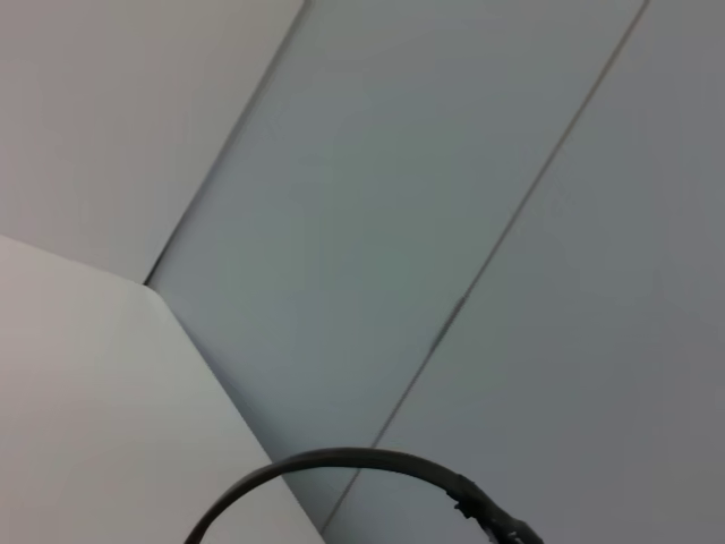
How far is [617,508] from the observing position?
1.277 ft

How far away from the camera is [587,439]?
41.5 centimetres

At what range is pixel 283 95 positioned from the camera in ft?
2.381

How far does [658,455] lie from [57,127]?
0.595m

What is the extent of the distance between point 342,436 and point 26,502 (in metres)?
0.247

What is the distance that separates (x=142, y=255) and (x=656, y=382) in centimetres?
57.2

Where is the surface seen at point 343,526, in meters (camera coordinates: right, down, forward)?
(-0.020, 0.193, 0.526)

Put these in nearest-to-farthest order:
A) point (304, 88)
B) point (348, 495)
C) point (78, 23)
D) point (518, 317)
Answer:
point (518, 317)
point (348, 495)
point (78, 23)
point (304, 88)

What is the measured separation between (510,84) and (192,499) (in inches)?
14.98

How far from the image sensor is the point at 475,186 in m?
0.532

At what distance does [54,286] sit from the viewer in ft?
2.118

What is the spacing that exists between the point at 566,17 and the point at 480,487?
346 mm

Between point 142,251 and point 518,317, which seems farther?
point 142,251

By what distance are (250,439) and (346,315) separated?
0.430 ft

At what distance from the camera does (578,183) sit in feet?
1.558

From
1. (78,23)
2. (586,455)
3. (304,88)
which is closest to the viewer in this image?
(586,455)

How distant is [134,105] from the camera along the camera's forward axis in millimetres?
698

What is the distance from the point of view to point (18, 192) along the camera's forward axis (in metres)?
0.677

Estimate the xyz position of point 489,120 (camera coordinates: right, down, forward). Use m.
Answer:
(0.094, -0.120, 0.539)

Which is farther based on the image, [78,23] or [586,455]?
[78,23]

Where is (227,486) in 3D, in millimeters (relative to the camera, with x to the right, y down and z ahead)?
(-102, 152, 492)

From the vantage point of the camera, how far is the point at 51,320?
57.6cm

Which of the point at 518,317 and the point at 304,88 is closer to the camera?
the point at 518,317
